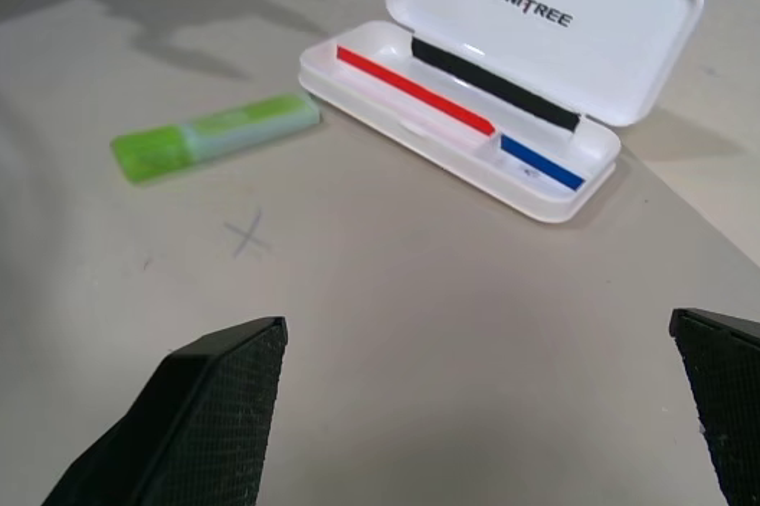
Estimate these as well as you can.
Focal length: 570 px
the lime-green highlighter actual length:
11.1 cm
Euclidean the white hard-plastic pencil case located at (534,46)–the lime-green highlighter located at (150,154):
22.7 cm
the red marker distance from viewpoint:
32.4 cm
